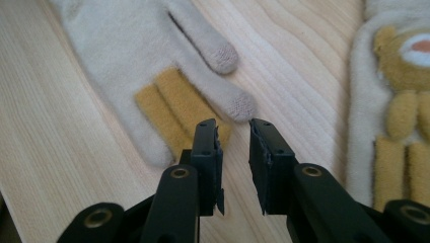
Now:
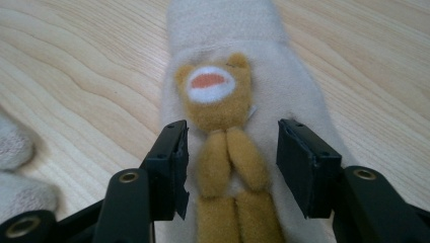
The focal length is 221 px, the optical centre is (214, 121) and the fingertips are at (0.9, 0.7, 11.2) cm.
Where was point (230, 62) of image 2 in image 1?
out of view
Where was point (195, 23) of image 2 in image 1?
out of view
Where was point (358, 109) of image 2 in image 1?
out of view
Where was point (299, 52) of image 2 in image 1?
out of view
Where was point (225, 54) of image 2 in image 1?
[426, 24]
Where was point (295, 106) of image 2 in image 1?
out of view
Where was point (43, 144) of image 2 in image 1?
[240, 61]
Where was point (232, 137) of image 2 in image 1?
[426, 100]
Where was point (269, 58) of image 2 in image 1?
out of view
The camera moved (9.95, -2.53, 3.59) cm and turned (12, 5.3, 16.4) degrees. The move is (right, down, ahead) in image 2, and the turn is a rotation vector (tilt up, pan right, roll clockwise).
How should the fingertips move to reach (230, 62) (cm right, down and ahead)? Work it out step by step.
Match in image 1: out of view, so can't triangulate
Estimated depth ≈ 12.5 cm
Right of the camera = (x - centre x) · depth / focal length = (230 - 214) · 12.5 / 221 = 0.9 cm
Down from the camera = (y - centre y) · depth / focal length = (62 - 121) · 12.5 / 221 = -3.3 cm
Offset = (right, down, depth) - fingertips = (0.9, -3.3, 12.5) - (0.9, 0.7, 11.2) = (0.0, -4.0, 1.3) cm
Between the fingers? no
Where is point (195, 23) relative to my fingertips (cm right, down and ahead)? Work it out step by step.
Match in image 1: out of view, so can't triangulate
Estimated depth ≈ 14.1 cm
Right of the camera = (x - centre x) · depth / focal length = (195 - 214) · 14.1 / 221 = -1.2 cm
Down from the camera = (y - centre y) · depth / focal length = (23 - 121) · 14.1 / 221 = -6.3 cm
Offset = (right, down, depth) - fingertips = (-1.2, -6.3, 14.1) - (0.9, 0.7, 11.2) = (-2.1, -7.0, 2.9) cm
Between the fingers? no
